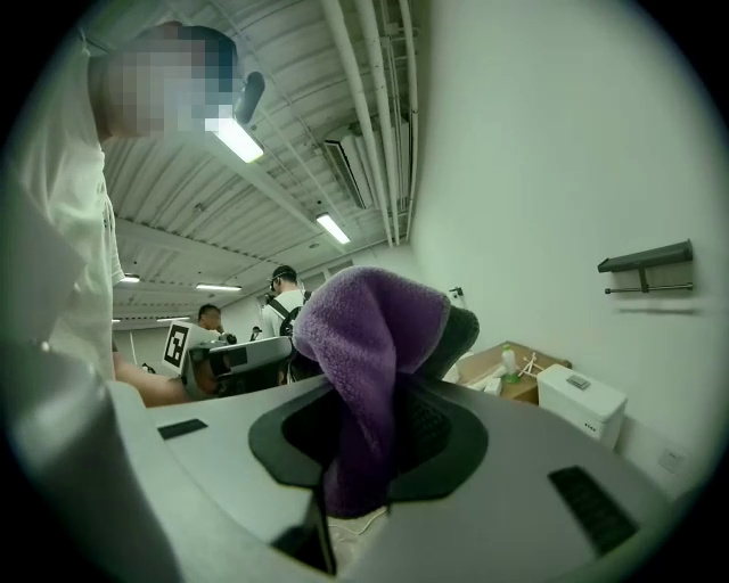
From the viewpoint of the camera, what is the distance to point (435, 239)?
83.02 inches

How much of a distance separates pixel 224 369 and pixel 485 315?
1.718 meters

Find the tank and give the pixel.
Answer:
(581, 402)

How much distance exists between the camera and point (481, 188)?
2.792 feet

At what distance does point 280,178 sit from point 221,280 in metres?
3.071

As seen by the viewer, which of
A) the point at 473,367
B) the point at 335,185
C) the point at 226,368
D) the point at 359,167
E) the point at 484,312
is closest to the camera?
the point at 226,368

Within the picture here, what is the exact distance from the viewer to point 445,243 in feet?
5.910

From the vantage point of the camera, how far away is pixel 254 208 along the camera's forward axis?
1.969 meters

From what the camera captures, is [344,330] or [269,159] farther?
[269,159]

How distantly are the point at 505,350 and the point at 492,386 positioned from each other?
180 mm

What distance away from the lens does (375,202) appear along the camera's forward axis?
232.4cm

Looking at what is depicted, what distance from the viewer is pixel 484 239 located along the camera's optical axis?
104.1cm

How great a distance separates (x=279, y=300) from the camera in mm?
1108

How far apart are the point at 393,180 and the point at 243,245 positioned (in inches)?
106.99

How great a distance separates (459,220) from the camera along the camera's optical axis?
1301 mm

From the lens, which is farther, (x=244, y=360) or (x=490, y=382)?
(x=490, y=382)

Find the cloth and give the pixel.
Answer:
[370,331]

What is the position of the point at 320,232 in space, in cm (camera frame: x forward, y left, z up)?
(286.5, 82.0, 99.1)

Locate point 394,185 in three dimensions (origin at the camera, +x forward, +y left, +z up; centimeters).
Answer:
(188.6, -32.6, 126.8)
